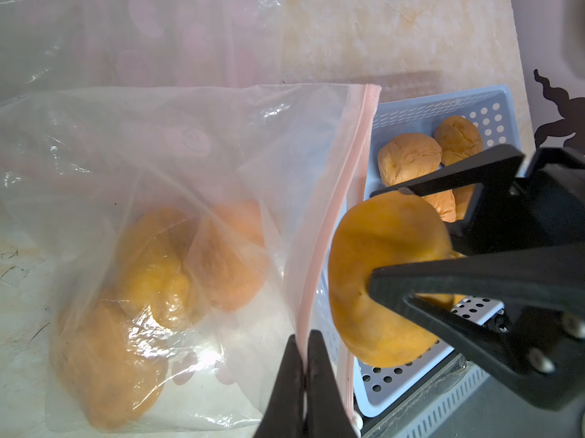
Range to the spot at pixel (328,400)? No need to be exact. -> ~65 millimeters
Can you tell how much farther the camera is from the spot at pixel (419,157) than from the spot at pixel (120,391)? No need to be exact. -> ~111 millimeters
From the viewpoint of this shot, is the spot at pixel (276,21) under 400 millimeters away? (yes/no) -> yes
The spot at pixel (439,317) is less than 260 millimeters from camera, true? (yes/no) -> yes
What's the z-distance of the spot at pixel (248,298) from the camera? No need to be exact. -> ~211 millimeters
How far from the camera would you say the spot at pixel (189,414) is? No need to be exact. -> ~233 millimeters
